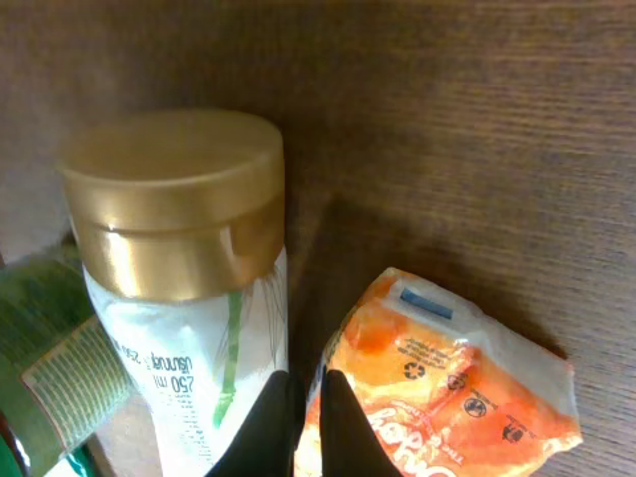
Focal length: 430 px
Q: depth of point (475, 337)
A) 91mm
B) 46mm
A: A
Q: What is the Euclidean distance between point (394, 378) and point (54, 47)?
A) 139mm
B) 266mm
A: A
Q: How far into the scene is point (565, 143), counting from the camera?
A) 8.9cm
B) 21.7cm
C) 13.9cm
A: A
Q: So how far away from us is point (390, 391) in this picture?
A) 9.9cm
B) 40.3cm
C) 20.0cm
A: A
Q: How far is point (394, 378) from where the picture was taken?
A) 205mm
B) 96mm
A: B
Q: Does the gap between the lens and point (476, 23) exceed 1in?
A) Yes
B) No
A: A
